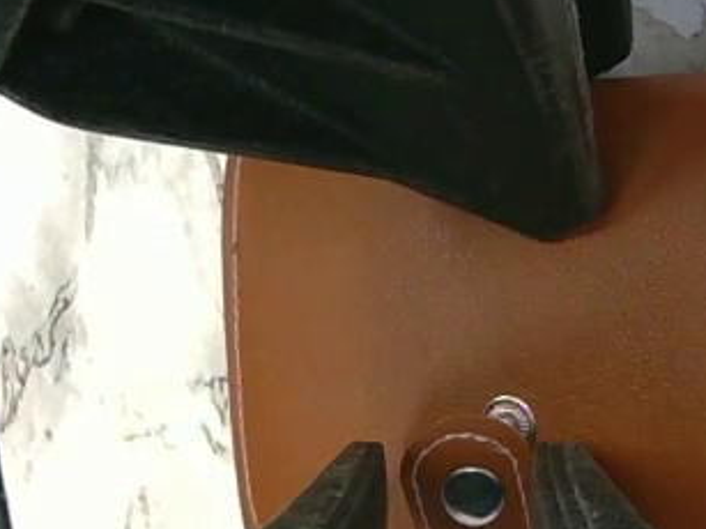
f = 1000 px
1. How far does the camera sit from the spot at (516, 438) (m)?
0.147
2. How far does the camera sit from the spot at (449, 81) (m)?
0.115
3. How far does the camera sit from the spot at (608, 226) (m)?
0.142
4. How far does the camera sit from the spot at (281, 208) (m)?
0.169
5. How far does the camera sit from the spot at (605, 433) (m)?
0.142
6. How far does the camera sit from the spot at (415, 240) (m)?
0.157
